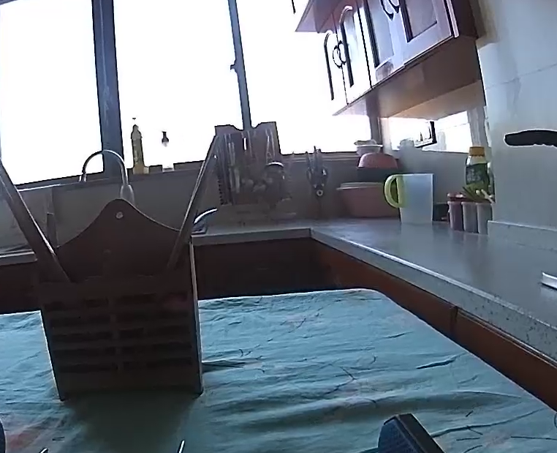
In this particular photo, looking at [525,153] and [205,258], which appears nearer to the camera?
[525,153]

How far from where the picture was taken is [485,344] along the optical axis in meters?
0.464

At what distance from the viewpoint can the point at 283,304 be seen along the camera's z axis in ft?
2.258

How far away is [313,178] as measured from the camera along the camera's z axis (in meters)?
1.832

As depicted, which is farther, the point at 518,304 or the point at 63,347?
the point at 518,304

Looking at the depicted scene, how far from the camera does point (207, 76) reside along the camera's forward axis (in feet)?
6.949

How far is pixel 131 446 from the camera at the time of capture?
28.9 cm

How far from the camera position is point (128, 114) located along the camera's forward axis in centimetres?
206.8

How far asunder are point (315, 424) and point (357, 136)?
200.6 cm

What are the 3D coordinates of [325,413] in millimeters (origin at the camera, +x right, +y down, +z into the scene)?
(41, 145, 334)

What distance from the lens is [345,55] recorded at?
1713 mm

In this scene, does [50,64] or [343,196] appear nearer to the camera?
[343,196]

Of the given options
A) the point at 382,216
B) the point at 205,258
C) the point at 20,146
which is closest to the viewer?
the point at 205,258

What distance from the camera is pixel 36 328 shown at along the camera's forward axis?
60.0 cm

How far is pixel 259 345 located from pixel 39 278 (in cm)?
25.8

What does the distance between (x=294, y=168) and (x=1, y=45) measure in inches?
67.15

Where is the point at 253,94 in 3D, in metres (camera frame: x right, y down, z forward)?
(-0.105, -0.644, 2.147)

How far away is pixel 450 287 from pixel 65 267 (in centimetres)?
45.6

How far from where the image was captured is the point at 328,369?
1.389 ft

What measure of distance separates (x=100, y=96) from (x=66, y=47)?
355 mm

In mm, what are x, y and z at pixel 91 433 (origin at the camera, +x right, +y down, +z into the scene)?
(-143, 162, 305)

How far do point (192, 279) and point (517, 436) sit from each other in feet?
0.978

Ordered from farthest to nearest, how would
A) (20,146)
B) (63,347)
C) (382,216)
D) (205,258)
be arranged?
(20,146) > (382,216) > (205,258) > (63,347)
